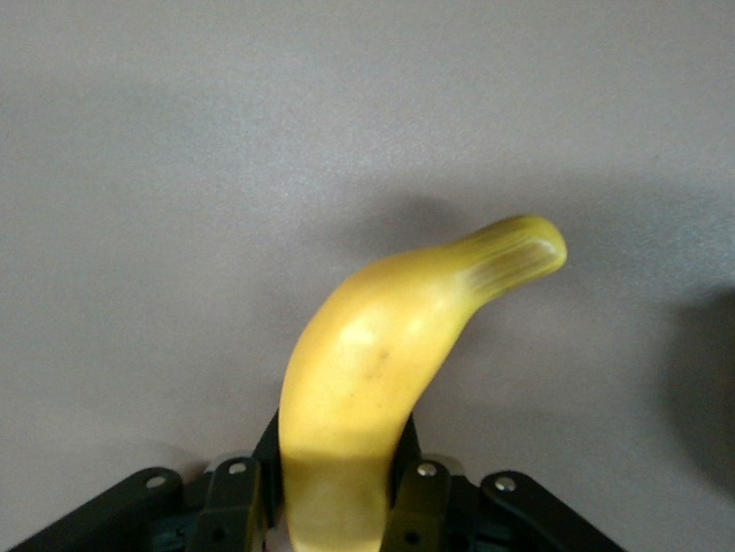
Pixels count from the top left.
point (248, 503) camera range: 98 mm
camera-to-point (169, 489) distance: 108 mm
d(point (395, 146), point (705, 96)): 96 mm
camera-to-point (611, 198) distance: 144 mm
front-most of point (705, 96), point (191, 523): Point (191, 523)
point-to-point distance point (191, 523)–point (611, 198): 153 mm
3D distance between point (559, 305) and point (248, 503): 115 mm
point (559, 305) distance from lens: 153 mm
